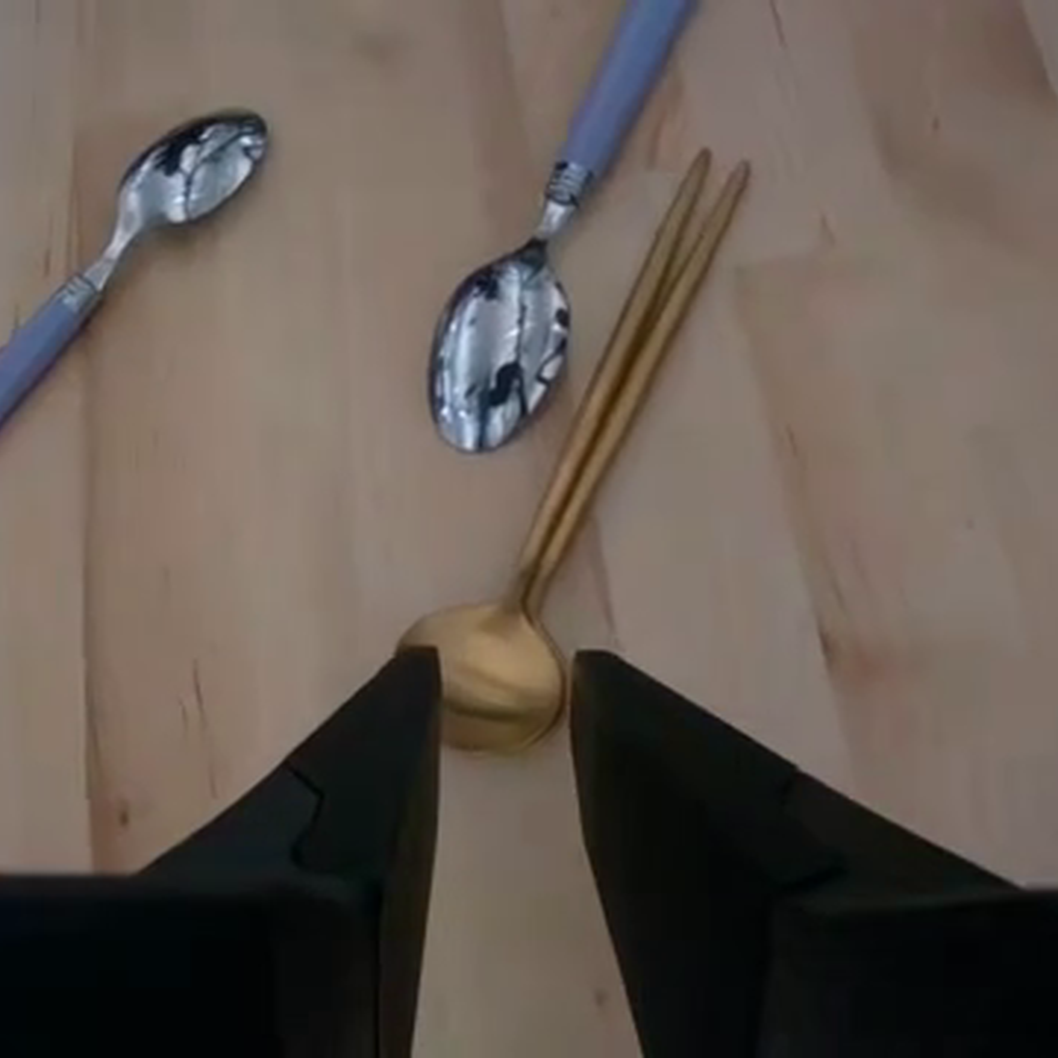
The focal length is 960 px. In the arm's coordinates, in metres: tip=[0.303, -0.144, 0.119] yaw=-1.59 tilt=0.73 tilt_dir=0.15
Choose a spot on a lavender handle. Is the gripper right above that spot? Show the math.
Lavender handle: at (621, 89)
Spot straight below the gripper: (556, 805)
Offset right in the picture ~ 0.029 m
Offset up in the picture ~ 0.192 m
Picture right, in the arm's axes = (cos(yaw), sin(yaw)) = (cos(-1.59), sin(-1.59)) = (-0.019, -1.000)
Picture up, in the arm's axes = (-sin(yaw), cos(yaw)) = (1.000, -0.019)
Move = offset right * picture right + offset up * picture up = 0.029 * (-0.019, -1.000) + 0.192 * (1.000, -0.019) = (0.191, -0.033) m
New position = tip + move = (0.303, -0.144) + (0.191, -0.033) = (0.494, -0.177) m
Length of the move = sqrt(0.191**2 + (-0.033)**2) = 0.194 m
Lined up (within 0.02 m)? 0.194 >= 0.02, so no
